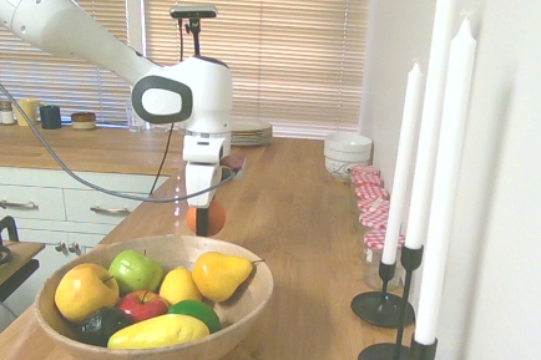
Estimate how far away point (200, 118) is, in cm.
86.9
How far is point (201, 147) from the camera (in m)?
0.852
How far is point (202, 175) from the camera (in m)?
0.841
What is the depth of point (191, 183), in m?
0.842
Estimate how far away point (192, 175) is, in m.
0.841
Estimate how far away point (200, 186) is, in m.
0.843
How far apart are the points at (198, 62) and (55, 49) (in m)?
0.249
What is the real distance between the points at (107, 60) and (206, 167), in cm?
30.3
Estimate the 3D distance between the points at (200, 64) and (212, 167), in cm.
18.0
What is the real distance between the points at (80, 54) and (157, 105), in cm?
19.1
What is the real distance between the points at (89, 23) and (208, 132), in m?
0.284
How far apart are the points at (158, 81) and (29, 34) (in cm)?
22.3
